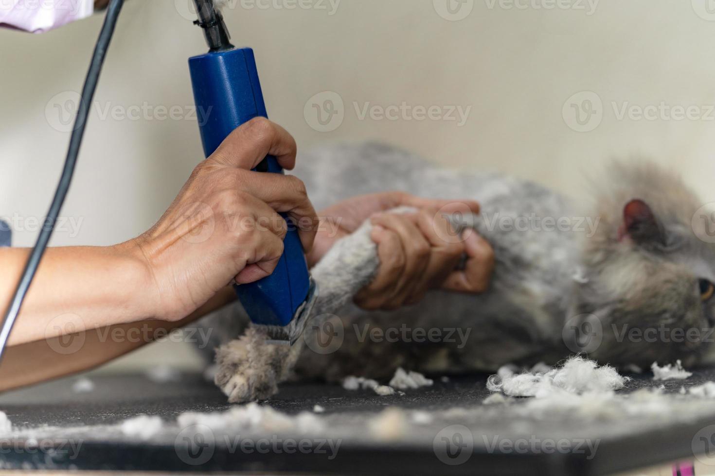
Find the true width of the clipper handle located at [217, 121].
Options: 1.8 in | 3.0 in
1.8 in
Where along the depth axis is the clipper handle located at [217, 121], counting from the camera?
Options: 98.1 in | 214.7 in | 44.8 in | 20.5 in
20.5 in
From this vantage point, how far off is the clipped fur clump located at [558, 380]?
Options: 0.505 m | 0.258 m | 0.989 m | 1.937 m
0.505 m
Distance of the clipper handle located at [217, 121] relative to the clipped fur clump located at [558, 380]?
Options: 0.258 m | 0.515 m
0.258 m
